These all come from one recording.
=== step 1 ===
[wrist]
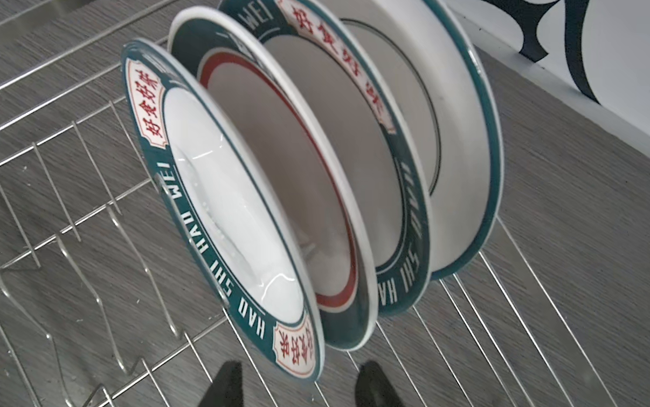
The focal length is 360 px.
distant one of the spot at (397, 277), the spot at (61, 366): the spot at (61, 366)
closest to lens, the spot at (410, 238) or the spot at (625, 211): the spot at (410, 238)
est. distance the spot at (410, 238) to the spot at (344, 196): 5 centimetres
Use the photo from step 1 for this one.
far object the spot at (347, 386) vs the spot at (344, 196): the spot at (347, 386)
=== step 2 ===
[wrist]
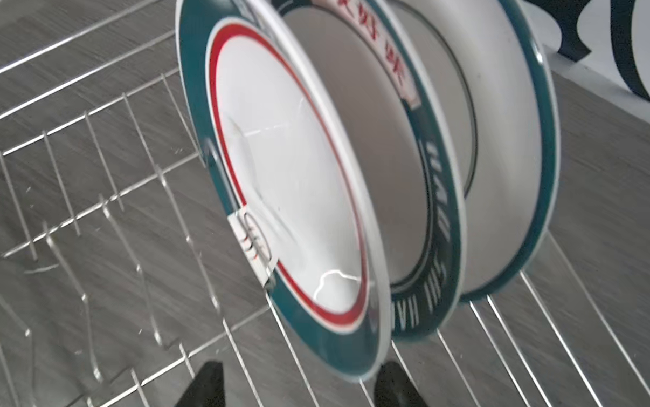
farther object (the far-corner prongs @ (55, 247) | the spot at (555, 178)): the far-corner prongs @ (55, 247)
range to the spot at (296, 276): 19 centimetres
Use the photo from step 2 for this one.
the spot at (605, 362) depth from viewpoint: 29 centimetres
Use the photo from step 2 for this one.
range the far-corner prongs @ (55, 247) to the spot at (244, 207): 15 centimetres
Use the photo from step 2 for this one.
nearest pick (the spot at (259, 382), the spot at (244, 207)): the spot at (244, 207)
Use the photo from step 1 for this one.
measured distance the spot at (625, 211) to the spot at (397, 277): 31 centimetres
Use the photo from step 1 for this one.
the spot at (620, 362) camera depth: 35 centimetres
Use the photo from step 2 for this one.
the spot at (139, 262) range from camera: 26 centimetres
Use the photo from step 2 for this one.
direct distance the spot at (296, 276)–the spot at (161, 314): 13 centimetres
